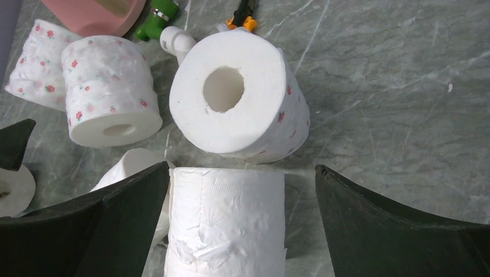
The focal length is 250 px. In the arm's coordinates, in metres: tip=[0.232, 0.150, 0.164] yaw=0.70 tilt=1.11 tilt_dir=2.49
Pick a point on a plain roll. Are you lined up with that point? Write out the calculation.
Plain roll: at (227, 212)
Spot straight below the gripper: (299, 177)
Error right in the picture ≈ -0.036 m
Error up in the picture ≈ -0.031 m
Picture right, in the arm's axes = (cos(yaw), sin(yaw)) = (cos(0.70), sin(0.70)) = (0.765, 0.644)
Picture up, in the arm's axes = (-sin(yaw), cos(yaw)) = (-0.644, 0.765)
Move = error right · picture right + error up · picture up = -0.036 · (0.765, 0.644) + (-0.031) · (-0.644, 0.765) = (-0.008, -0.047) m
New position = tip + move = (0.232, 0.150) + (-0.008, -0.047) = (0.224, 0.103) m
Length of the move = √((-0.008)² + (-0.047)²) = 0.048 m
Lined up (within 0.02 m)? 0.048 ≥ 0.02, so no
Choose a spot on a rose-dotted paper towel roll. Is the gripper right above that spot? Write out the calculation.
Rose-dotted paper towel roll: at (36, 82)
Spot straight below the gripper: (299, 177)
Error right in the picture ≈ -0.341 m
Error up in the picture ≈ 0.132 m
Picture right, in the arm's axes = (cos(yaw), sin(yaw)) = (cos(0.70), sin(0.70)) = (0.765, 0.644)
Picture up, in the arm's axes = (-sin(yaw), cos(yaw)) = (-0.644, 0.765)
Move = error right · picture right + error up · picture up = -0.341 · (0.765, 0.644) + 0.132 · (-0.644, 0.765) = (-0.346, -0.119) m
New position = tip + move = (0.232, 0.150) + (-0.346, -0.119) = (-0.114, 0.031) m
Length of the move = √((-0.346)² + (-0.119)²) = 0.366 m
Lined up (within 0.02 m)? 0.366 ≥ 0.02, so no
